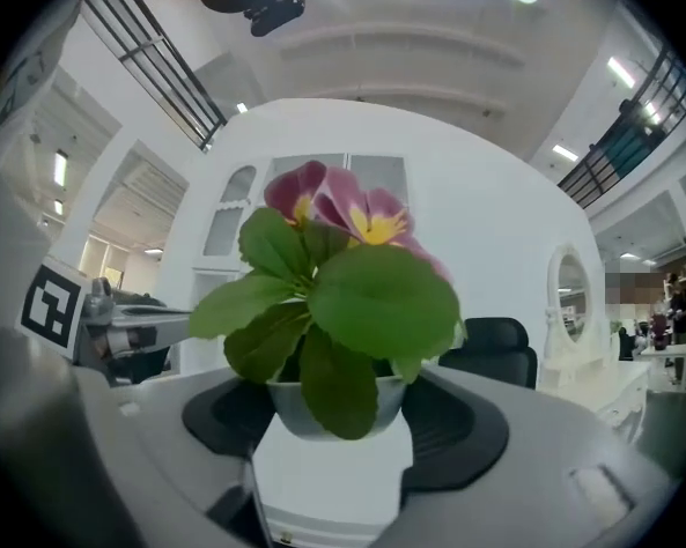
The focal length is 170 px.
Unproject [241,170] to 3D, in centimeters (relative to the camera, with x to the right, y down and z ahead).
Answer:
(-56.1, -57.7, 80.9)

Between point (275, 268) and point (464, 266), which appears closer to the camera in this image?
point (275, 268)

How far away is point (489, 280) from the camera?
0.740 metres

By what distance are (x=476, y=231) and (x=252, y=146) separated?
1.933m

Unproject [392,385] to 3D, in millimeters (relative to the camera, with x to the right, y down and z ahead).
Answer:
(21, 46, 63)

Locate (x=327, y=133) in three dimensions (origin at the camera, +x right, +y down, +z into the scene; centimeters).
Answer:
(-11.9, -115.4, 121.5)

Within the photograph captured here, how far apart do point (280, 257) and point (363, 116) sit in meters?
1.841

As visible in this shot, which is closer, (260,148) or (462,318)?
(462,318)

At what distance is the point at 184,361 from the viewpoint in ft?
1.918

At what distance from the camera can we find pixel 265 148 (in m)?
1.283

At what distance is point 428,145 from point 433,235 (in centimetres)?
78.6

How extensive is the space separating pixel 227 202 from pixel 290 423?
97.0 centimetres

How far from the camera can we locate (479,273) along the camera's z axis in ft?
2.486

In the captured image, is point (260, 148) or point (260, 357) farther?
point (260, 148)

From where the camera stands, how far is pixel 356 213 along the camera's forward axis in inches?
2.62

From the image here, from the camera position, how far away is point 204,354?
0.688 m

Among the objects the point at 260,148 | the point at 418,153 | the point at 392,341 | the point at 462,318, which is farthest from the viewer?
the point at 260,148

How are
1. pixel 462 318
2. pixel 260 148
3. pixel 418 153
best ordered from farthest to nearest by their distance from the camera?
pixel 260 148, pixel 418 153, pixel 462 318

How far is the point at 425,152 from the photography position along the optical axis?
1.027m

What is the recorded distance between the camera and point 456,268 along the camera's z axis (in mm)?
782

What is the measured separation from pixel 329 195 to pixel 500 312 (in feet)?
3.390

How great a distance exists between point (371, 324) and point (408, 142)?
1.492 meters

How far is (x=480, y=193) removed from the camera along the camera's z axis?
2.893ft
